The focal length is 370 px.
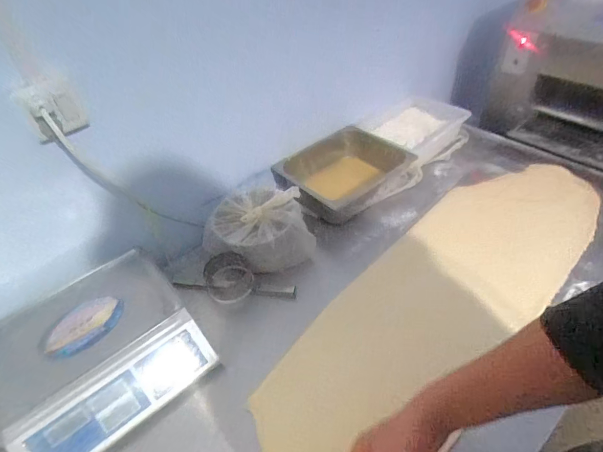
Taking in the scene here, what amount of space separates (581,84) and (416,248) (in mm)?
742

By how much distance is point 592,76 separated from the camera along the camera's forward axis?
3.532 feet

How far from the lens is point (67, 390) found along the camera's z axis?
61.8cm

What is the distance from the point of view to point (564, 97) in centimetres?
115.0

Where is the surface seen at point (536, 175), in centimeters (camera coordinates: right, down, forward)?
(66.8, -14.3, 105.8)

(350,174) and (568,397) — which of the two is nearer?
(568,397)

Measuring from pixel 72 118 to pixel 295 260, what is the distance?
21.18 inches

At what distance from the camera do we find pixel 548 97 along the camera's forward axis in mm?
1158

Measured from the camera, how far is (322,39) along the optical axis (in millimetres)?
769

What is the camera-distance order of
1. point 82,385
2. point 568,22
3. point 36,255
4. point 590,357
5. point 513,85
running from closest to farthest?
point 590,357, point 82,385, point 36,255, point 568,22, point 513,85

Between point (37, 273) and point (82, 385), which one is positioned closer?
point (82, 385)

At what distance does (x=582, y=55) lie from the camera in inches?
40.94

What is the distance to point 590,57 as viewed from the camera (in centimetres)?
103.7

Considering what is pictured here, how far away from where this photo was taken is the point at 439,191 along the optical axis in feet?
3.390

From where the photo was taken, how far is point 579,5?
1009 millimetres

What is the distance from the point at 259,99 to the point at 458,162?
0.629 m

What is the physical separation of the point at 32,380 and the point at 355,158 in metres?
0.962

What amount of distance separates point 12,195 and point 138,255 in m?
0.250

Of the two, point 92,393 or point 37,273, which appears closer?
point 92,393

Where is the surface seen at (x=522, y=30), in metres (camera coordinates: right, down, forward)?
(0.624, -0.551, 1.048)

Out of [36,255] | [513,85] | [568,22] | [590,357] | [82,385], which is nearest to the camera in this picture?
[590,357]

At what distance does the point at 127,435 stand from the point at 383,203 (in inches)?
30.99

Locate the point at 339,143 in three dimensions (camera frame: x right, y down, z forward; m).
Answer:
(0.119, -0.254, 1.149)
